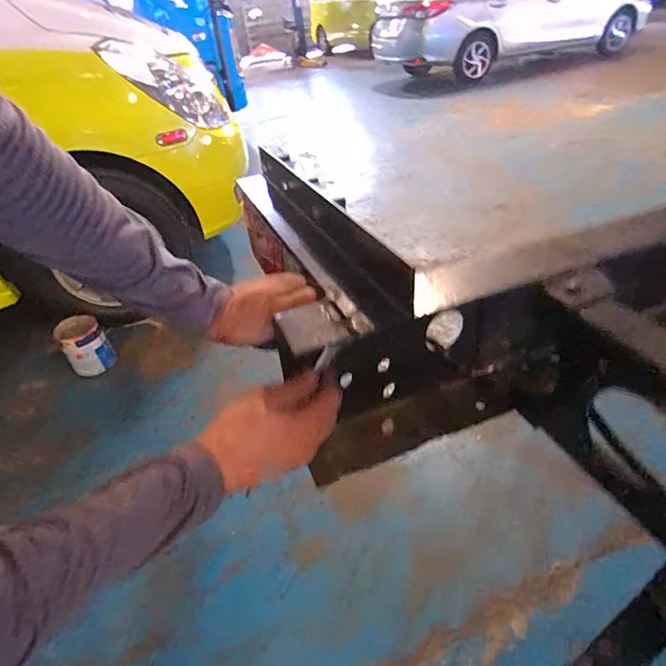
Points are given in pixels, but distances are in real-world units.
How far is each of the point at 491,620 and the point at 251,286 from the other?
0.987 metres

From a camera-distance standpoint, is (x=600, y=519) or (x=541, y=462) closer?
(x=600, y=519)

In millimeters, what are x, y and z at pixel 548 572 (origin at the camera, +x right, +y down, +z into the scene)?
(512, 570, 1047)

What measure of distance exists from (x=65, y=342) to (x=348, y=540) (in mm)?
1332

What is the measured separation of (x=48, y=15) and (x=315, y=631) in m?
2.149

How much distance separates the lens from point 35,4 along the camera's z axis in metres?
1.564

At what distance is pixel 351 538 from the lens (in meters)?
1.102

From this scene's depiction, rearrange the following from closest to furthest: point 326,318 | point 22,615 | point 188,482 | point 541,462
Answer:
point 22,615, point 188,482, point 326,318, point 541,462

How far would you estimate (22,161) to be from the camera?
0.304m

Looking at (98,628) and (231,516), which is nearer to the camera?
(98,628)

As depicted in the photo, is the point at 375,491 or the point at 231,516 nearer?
the point at 231,516

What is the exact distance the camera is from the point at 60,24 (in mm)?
1607

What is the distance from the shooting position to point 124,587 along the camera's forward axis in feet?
3.307

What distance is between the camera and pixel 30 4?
1553mm

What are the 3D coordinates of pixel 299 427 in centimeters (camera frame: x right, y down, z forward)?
(-2.8, 8.0, 37.1)

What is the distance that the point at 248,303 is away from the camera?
404mm

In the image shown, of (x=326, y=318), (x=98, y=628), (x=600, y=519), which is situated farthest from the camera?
(x=600, y=519)

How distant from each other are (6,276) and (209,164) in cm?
101.2

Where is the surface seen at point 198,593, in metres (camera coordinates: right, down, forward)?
(-0.317, 0.612, 1.035)

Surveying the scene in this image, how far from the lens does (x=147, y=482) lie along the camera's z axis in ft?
0.986

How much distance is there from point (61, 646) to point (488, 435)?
116.0 centimetres

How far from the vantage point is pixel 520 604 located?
100.2cm

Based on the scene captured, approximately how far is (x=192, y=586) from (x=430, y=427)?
86.4cm
